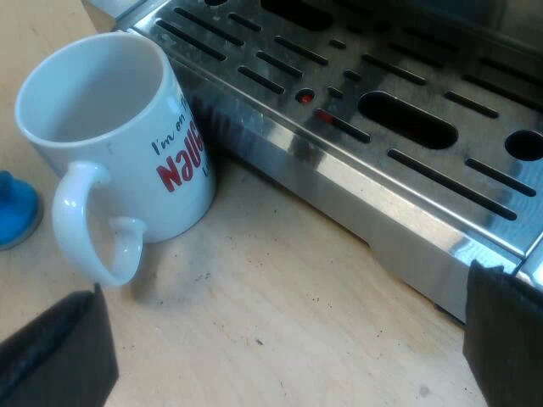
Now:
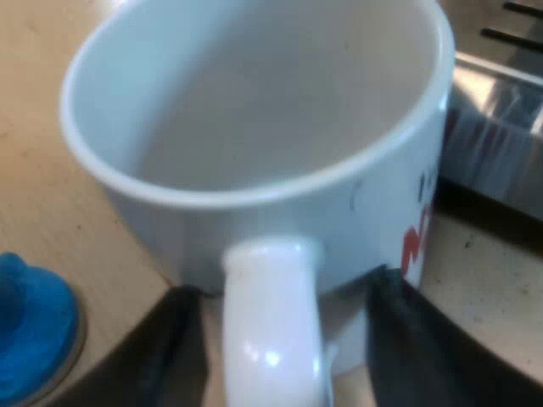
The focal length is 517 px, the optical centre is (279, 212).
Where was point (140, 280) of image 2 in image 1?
hidden
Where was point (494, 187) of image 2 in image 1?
[234, 148]
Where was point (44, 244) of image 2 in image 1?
[25, 170]
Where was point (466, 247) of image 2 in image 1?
[242, 181]
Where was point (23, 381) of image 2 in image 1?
[6, 233]
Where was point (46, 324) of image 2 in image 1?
[20, 207]
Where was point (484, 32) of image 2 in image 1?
[240, 68]
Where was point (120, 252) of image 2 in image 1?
hidden
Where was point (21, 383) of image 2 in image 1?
[5, 234]
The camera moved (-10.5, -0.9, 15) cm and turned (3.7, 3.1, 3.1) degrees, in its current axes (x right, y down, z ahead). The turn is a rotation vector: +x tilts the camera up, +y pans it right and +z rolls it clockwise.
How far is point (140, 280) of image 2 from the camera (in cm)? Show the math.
Same point in image 1: hidden, so can't triangulate
Estimated depth ≈ 18.7 cm
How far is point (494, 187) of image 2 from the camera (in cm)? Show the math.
Same point in image 1: (234, 148)
Lens distortion: small
With the camera's turn undone = (234, 148) rotated by (-3.7, -3.1, -3.1) degrees = (203, 185)
Shift in x = 203 - 494 = -291 px
Pixels from centre = 203 - 279 = -76 px
Depth = (focal length · move right - pixels from centre · move ahead) / shift = (517 · (-10.5) - (-76) · 15) / (-291) = (-5428.5 - (-1140)) / (-291) = -4288.5 / (-291) = 14.7 cm
